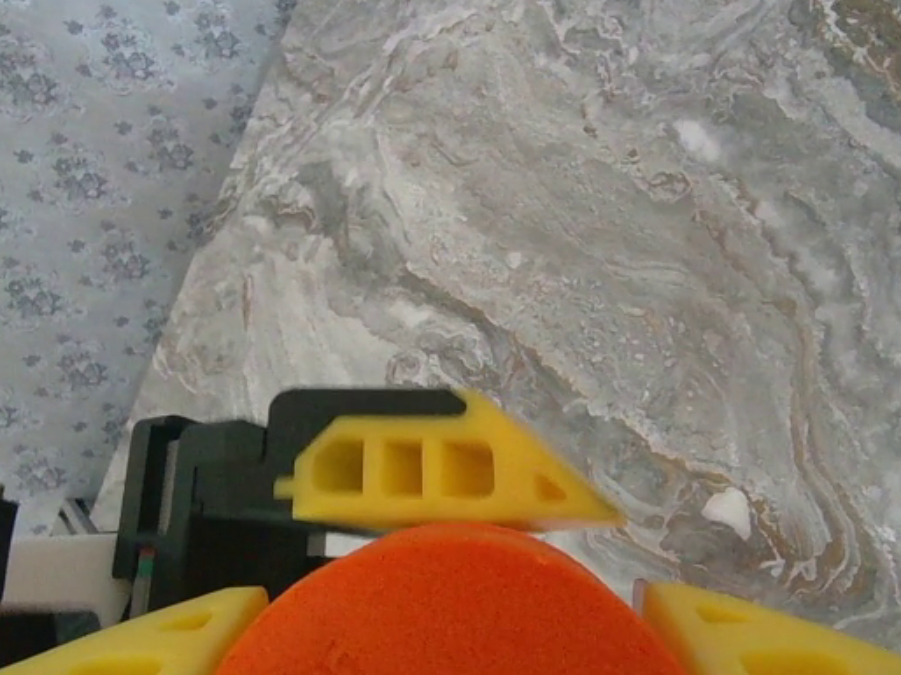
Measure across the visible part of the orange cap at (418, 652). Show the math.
Real size ≈ 4.1 cm
Edges: (230, 652), (666, 652)
Size in pixels = 666 - 230 = 436 px
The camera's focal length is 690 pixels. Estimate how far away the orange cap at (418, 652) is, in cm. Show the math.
Depth = focal length · real size / size in pixels = 690 · 4.1 / 436 = 6.5 cm
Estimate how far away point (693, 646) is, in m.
0.072
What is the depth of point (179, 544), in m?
0.139
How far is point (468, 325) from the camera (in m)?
0.406
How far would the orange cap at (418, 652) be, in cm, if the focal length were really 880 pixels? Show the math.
Depth = focal length · real size / size in pixels = 880 · 4.1 / 436 = 8.3 cm
